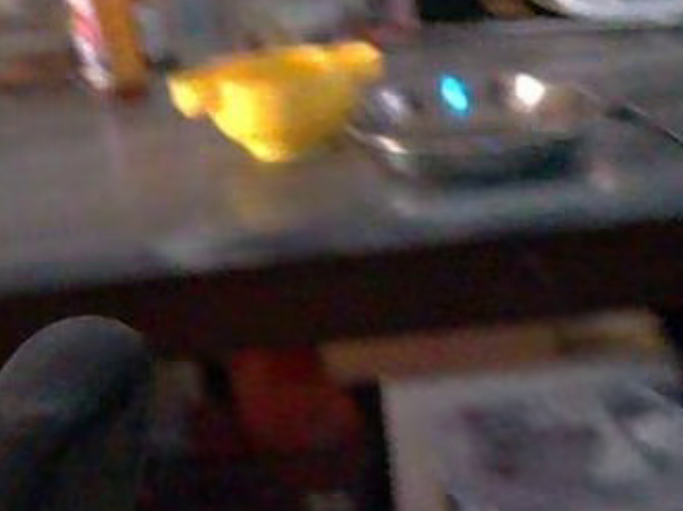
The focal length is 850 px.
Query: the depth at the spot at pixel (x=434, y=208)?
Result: about 48.6 cm
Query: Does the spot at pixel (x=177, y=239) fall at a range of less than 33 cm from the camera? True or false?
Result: false
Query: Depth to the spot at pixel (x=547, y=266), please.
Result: about 47.1 cm
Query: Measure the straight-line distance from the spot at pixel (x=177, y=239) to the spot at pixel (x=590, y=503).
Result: about 60.4 cm
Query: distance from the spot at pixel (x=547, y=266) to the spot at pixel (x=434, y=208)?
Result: about 7.1 cm
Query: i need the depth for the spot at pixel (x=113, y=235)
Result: about 50.9 cm
